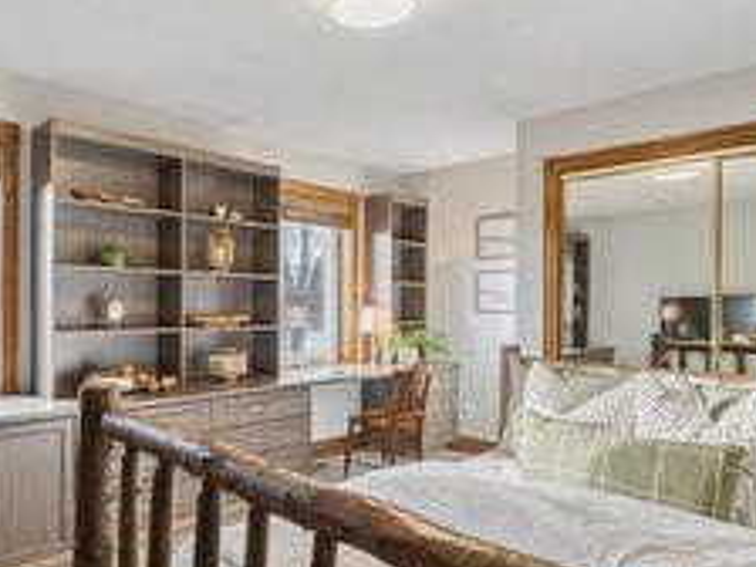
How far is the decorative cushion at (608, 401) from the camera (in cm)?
232.4
